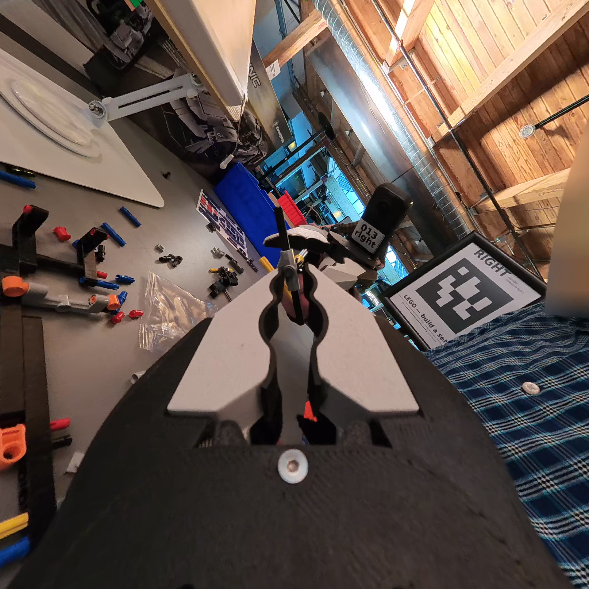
What is the distance between the spot at (462,60) and the spot at (456,226), measured point to point? Measure in feet. 6.5 feet
What is the distance between the spot at (364,27) and the spot at (26,298), measured point to point? Measure in feet. 17.5 feet
What is the distance between the spot at (383,48) and the spot at (86,287), measured point to point? Measure in feet. 16.8 feet
What's the distance to the spot at (364,27) from the camera position? Measure in feet. 11.8 feet
Which one is more distant from the lens: the spot at (456,226) or the spot at (462,60)? The spot at (456,226)
Which of the spot at (86,287) and the spot at (26,298) is the camera farther from? The spot at (86,287)
Does the spot at (383,48) appear deeper in the image than the spot at (155,90)? Yes
